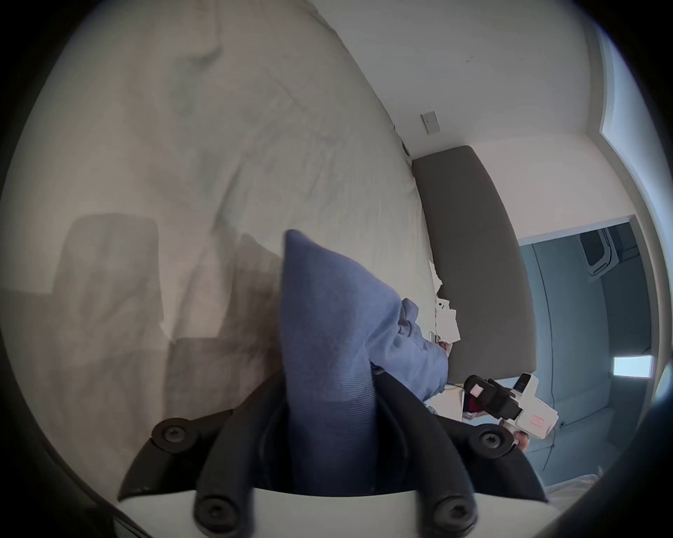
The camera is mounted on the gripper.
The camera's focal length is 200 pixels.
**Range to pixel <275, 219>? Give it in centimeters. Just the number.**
12

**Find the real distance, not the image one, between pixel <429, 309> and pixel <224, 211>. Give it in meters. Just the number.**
0.69

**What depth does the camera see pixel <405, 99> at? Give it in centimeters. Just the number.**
89

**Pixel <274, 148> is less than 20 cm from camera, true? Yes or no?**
Yes

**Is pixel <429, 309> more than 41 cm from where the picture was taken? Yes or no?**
Yes

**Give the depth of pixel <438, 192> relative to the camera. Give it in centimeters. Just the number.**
110

